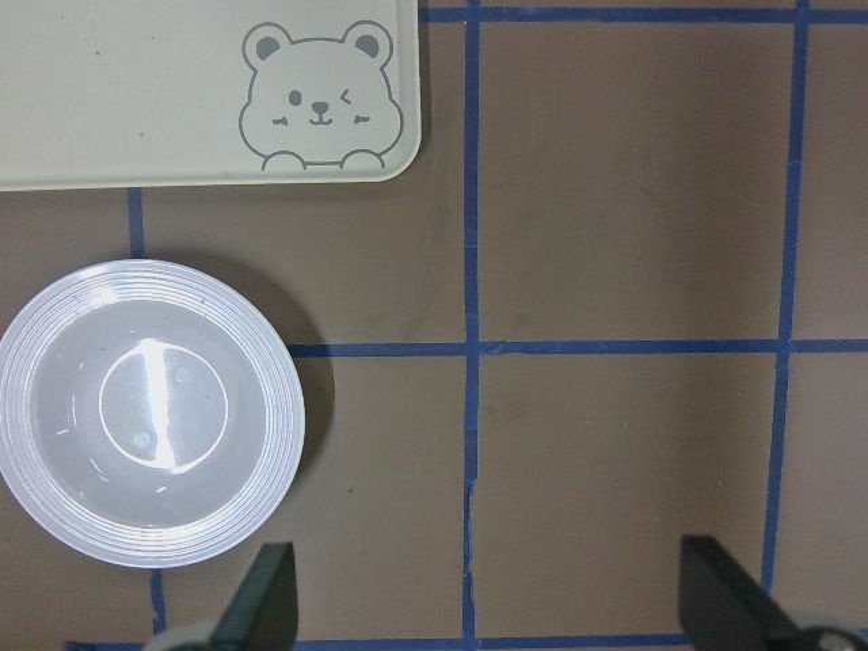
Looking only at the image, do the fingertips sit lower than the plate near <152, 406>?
yes
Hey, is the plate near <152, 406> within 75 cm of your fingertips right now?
yes
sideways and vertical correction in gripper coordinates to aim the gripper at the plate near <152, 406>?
22.4 cm to the left, then 3.6 cm down
